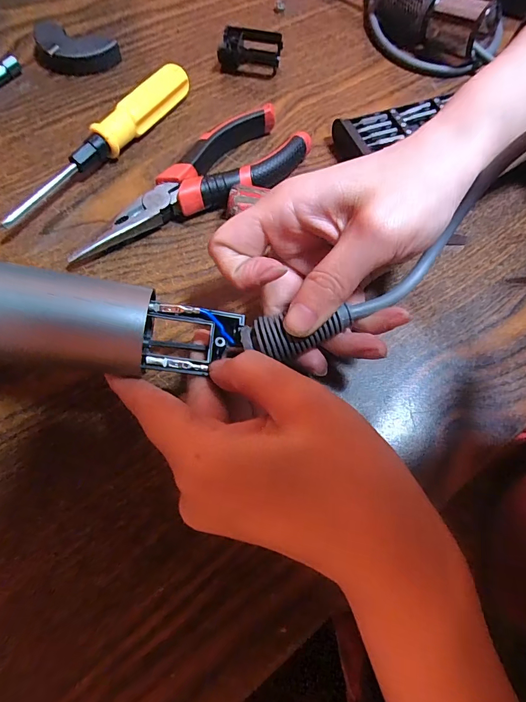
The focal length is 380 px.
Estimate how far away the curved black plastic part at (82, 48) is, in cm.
27.0
